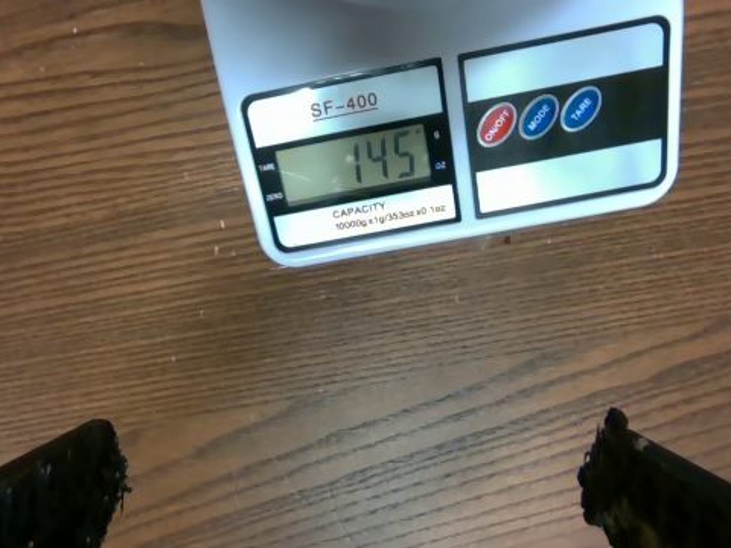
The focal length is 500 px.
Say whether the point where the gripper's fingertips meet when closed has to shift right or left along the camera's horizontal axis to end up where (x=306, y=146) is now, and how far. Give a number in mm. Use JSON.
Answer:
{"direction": "left", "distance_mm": 19}

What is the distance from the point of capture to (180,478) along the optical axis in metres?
0.220

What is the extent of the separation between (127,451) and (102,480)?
0.146 meters

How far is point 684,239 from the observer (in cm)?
19.5

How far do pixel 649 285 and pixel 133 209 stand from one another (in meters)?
0.209

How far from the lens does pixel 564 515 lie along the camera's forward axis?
0.730 feet

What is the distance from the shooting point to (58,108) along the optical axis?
187 mm

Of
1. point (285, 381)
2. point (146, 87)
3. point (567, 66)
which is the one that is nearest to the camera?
point (567, 66)

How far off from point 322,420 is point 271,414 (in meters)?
0.022

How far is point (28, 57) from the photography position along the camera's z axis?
7.23 inches

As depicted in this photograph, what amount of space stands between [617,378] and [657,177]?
8.5cm

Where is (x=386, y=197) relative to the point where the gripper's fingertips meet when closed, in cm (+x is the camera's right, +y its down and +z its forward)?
(0.8, -6.1, 8.2)

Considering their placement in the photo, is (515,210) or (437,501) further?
(437,501)

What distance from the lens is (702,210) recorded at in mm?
193

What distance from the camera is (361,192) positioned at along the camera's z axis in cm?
17.6

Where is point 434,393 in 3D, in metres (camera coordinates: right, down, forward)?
(0.029, 0.051, 0.211)

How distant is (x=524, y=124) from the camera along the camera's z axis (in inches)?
6.65

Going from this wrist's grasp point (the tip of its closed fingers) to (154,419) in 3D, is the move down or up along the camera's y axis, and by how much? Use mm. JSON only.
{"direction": "down", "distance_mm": 29}

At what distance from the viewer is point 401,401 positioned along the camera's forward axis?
0.212 metres

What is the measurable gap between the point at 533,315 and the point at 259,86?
0.449 feet

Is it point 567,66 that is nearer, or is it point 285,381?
point 567,66

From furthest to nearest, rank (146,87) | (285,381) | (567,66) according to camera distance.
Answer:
(285,381)
(146,87)
(567,66)

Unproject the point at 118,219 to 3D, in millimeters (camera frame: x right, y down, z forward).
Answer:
(-99, -22, 196)

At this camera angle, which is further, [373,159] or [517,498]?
[517,498]

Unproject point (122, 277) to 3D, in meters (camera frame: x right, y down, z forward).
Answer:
(-0.099, 0.002, 0.201)

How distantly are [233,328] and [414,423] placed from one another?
0.287 feet

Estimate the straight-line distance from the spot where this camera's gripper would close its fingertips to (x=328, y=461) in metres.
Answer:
0.133
